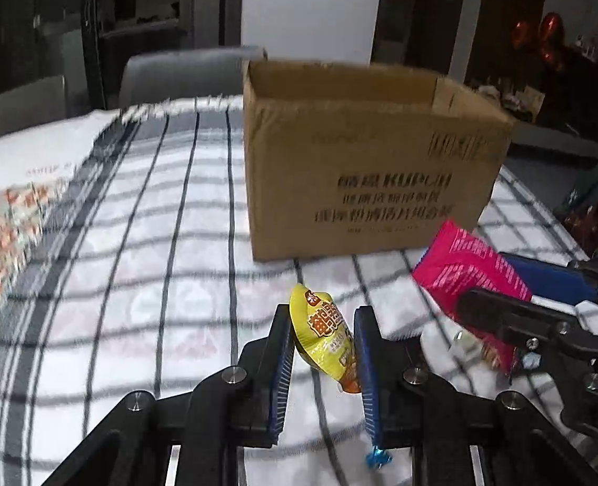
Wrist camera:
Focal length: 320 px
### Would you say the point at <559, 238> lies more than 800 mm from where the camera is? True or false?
false

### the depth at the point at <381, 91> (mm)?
Maybe 331 mm.

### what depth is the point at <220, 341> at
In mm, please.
I'd estimate 233 mm.

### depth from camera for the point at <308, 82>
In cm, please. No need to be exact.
The depth is 31 cm.

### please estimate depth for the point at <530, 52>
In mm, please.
The depth is 1762 mm.

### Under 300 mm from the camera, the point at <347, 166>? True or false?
true

